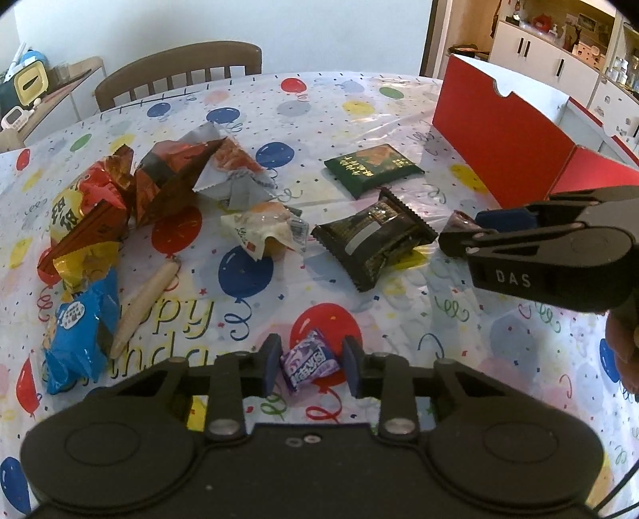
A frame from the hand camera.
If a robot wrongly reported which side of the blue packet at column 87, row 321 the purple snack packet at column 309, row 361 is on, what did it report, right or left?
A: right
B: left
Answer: B: left
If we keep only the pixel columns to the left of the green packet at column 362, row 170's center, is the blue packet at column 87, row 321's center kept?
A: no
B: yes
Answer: B: yes
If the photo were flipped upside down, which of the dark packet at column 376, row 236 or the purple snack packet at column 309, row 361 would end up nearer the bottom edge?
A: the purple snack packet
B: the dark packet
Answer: B: the dark packet
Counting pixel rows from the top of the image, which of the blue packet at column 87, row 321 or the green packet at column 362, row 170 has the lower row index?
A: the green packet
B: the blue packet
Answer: A: the green packet
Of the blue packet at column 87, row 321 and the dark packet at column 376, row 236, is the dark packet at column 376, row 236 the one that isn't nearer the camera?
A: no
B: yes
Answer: B: yes
